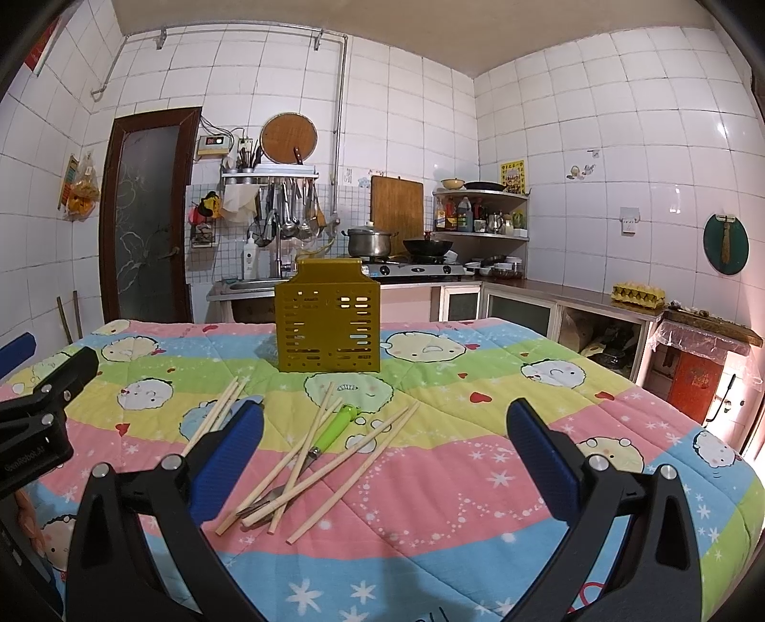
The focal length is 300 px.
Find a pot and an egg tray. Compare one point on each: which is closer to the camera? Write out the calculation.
Pot: pixel (370, 242), depth ≈ 156.8 cm
Egg tray: pixel (633, 294), depth ≈ 111.1 cm
Depths: 111.1 < 156.8
Closer to the camera: egg tray
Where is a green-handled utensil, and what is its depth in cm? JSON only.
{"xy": [346, 413], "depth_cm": 30.3}
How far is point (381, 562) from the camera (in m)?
0.132
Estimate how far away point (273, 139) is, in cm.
150.9
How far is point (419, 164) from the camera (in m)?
2.057
